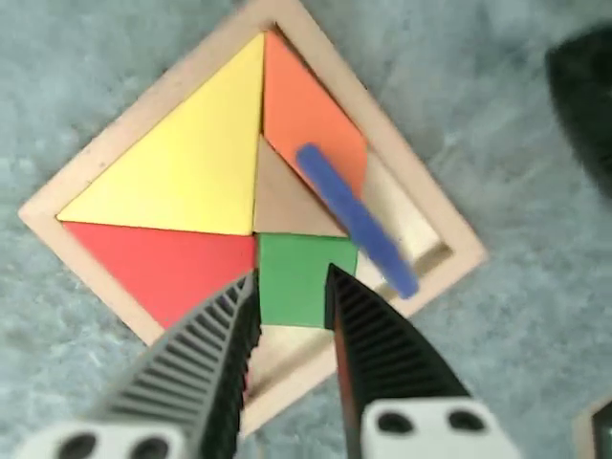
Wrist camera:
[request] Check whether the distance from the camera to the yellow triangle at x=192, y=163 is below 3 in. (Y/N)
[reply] N
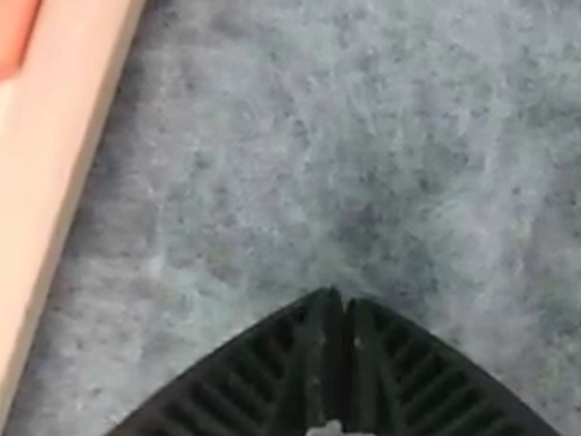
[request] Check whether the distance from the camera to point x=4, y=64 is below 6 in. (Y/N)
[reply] Y
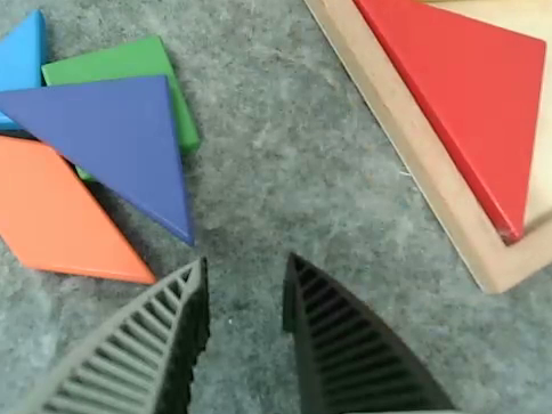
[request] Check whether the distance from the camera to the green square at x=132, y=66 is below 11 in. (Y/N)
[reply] Y
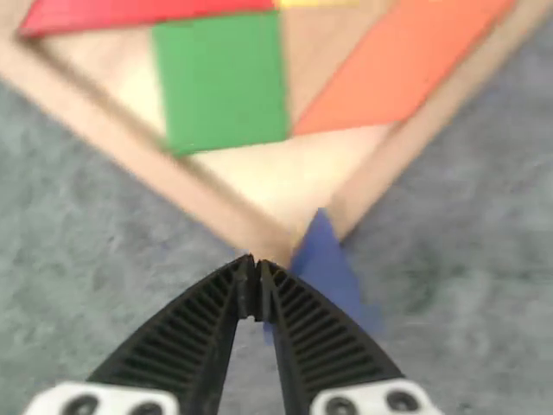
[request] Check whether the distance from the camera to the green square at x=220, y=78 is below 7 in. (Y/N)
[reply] Y
